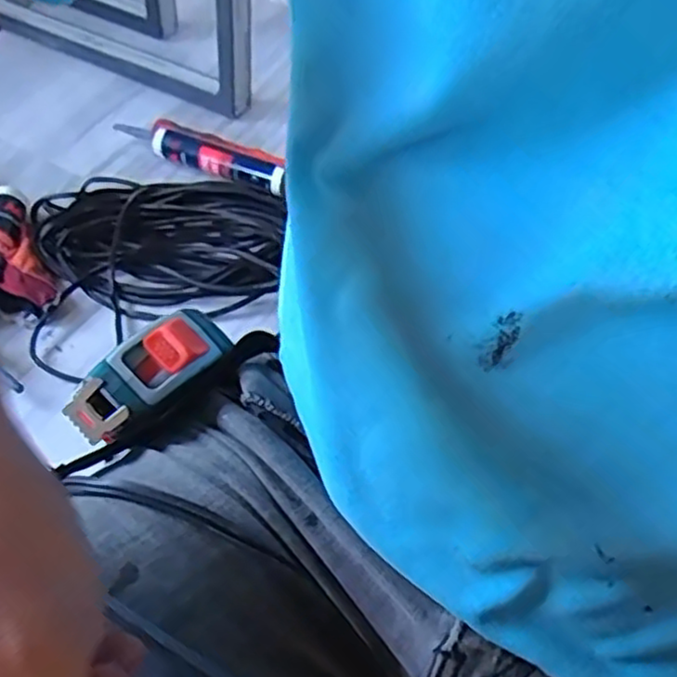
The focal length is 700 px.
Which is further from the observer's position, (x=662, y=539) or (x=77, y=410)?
(x=77, y=410)

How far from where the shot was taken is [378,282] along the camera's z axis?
0.25m

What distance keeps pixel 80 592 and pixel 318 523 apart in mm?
185

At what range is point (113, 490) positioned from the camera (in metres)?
0.29

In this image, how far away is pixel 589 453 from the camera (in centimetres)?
21.0

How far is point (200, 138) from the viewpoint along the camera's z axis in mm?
1020

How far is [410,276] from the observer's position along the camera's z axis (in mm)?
234

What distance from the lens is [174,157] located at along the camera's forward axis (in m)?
1.06

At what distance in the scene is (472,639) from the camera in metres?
0.26

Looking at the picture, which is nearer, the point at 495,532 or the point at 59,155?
the point at 495,532

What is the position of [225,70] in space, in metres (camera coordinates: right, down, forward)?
(-0.174, -0.401, 1.116)

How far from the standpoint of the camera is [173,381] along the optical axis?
13.17 inches

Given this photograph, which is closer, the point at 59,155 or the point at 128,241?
the point at 128,241

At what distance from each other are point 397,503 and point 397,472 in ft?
0.05

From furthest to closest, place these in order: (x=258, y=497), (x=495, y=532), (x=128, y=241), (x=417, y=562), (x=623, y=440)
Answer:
(x=128, y=241)
(x=258, y=497)
(x=417, y=562)
(x=495, y=532)
(x=623, y=440)

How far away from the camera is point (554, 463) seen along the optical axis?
0.706 feet

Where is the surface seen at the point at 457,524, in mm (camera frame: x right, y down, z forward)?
(42, 67, 246)

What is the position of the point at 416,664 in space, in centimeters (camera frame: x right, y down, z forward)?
(3.1, 13.0, 26.7)

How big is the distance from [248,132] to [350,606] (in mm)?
961

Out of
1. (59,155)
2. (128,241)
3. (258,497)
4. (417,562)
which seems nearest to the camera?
(417,562)

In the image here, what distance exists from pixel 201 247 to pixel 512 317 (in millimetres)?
772

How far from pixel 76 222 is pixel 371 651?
80.6cm

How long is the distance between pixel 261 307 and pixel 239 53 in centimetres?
44.6
